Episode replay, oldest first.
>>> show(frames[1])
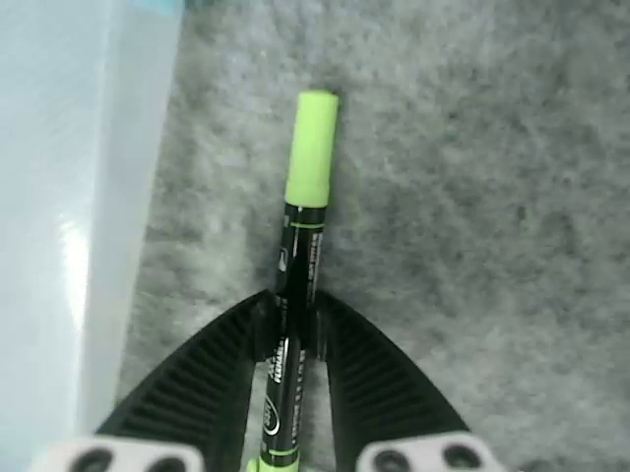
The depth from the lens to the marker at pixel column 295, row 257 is 0.115 metres.
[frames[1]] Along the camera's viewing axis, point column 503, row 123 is 0.108 metres out.
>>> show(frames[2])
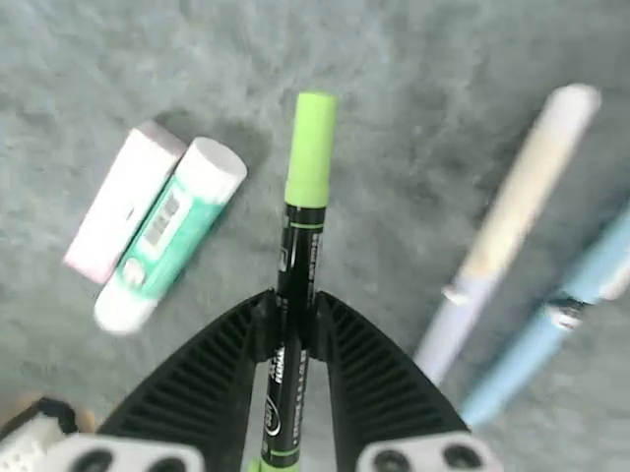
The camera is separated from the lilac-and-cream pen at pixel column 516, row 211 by 0.152 metres.
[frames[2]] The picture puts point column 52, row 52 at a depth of 0.149 metres.
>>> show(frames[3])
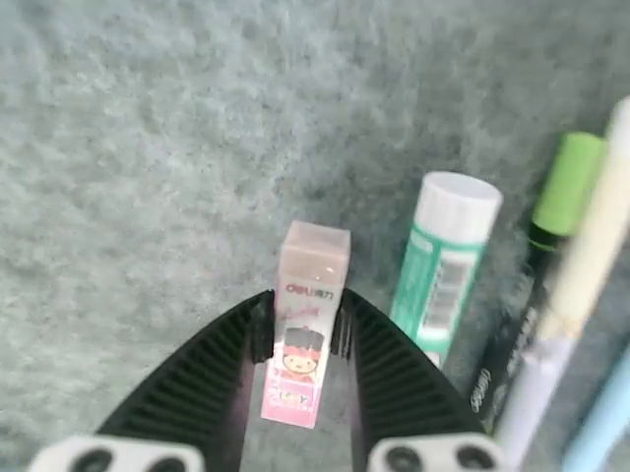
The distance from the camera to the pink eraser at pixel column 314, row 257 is 0.112 metres.
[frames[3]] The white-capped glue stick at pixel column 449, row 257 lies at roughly 0.117 metres from the camera.
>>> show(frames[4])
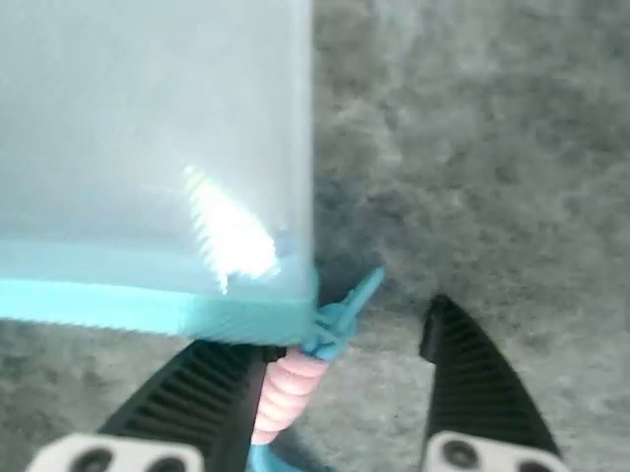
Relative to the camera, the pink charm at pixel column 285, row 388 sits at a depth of 0.120 metres.
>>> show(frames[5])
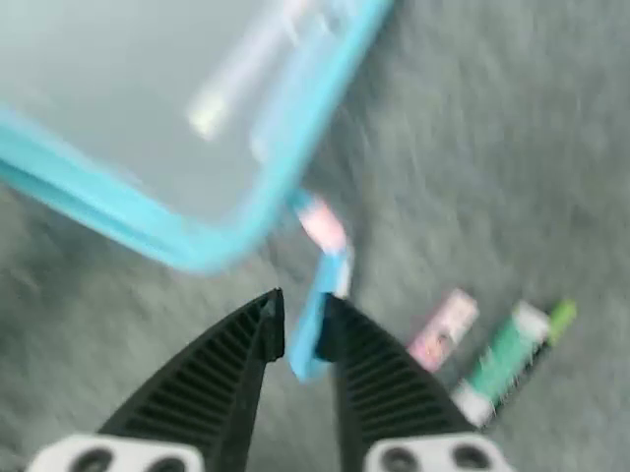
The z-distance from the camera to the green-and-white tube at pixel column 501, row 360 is 0.264 metres.
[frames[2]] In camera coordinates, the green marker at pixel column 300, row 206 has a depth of 0.117 metres.
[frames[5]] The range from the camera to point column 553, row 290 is 0.276 metres.
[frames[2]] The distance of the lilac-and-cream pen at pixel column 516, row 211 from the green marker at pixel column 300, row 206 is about 0.080 metres.
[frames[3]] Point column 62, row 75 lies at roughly 0.120 metres from the camera.
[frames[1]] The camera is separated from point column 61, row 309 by 0.126 metres.
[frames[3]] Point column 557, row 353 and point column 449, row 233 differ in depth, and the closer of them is point column 449, row 233.
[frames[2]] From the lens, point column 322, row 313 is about 0.120 metres away.
